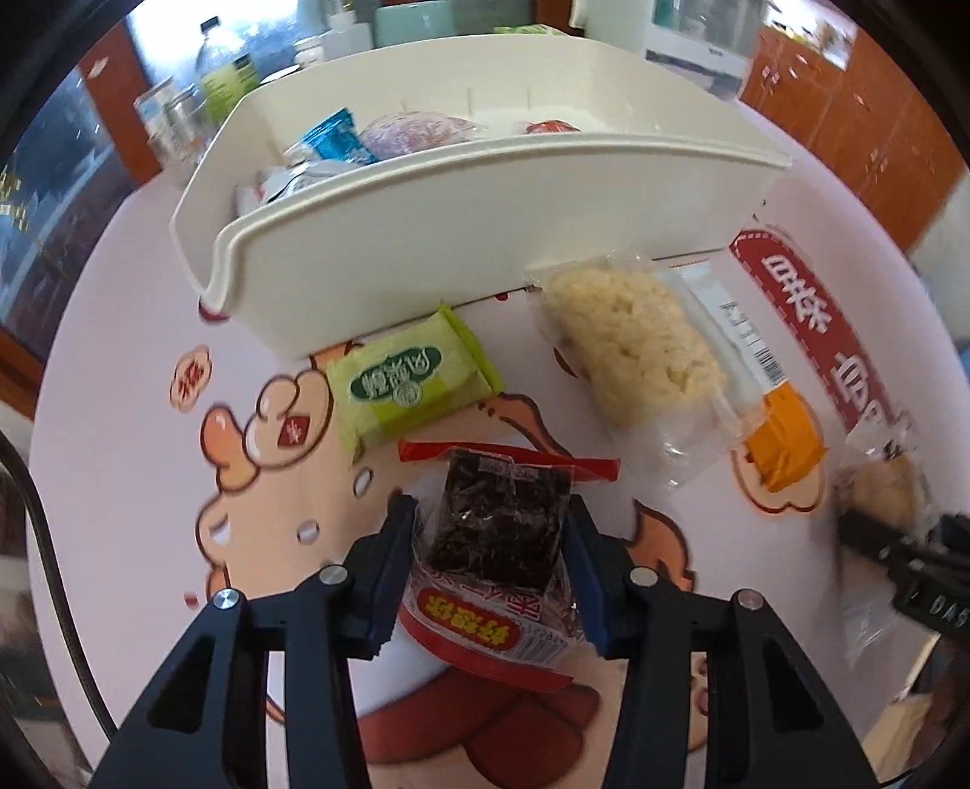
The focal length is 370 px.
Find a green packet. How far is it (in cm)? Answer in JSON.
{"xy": [425, 371], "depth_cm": 14.5}
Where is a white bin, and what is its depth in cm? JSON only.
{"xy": [665, 171], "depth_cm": 12.0}
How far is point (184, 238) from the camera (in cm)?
9.8
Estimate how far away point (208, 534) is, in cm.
13.4
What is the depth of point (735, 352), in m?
0.14
